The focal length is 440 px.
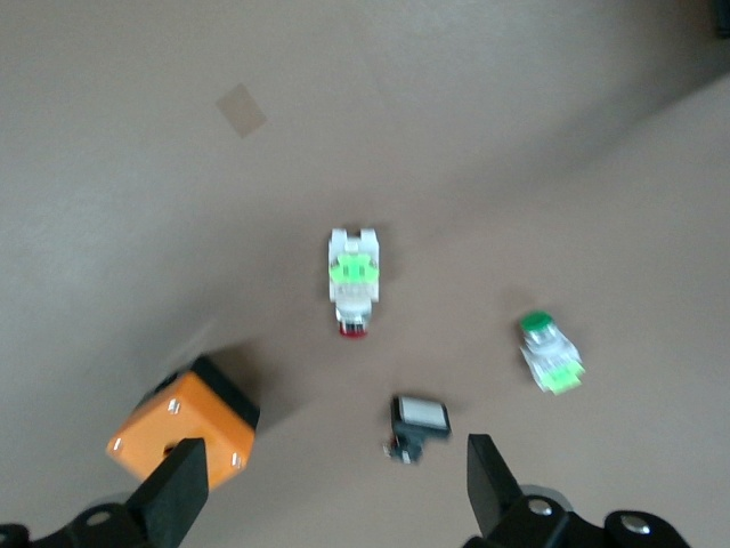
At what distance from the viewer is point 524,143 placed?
0.327 meters

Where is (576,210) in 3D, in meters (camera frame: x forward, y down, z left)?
(0.346, -0.054, -0.164)

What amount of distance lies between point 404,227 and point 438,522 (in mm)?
307

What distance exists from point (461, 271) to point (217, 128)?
0.697 feet

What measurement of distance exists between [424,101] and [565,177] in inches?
4.85

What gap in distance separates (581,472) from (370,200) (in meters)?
0.342

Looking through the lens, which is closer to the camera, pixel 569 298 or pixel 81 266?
pixel 81 266

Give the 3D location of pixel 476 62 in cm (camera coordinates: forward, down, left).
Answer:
(30.7, -15.1, -7.5)

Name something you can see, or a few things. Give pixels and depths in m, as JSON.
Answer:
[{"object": "orange box", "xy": [185, 424], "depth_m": 0.316}, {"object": "red button", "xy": [355, 280], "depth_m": 0.329}]

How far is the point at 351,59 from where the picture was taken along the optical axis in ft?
0.990

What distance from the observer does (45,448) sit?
1.270 ft

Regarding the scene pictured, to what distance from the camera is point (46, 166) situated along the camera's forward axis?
0.311 metres

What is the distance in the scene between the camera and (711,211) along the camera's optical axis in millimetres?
353

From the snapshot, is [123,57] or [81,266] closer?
[123,57]

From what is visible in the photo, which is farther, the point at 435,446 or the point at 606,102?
the point at 435,446

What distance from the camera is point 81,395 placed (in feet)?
1.223

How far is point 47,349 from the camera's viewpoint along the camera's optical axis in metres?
0.357

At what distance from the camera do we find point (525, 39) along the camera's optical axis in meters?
0.304
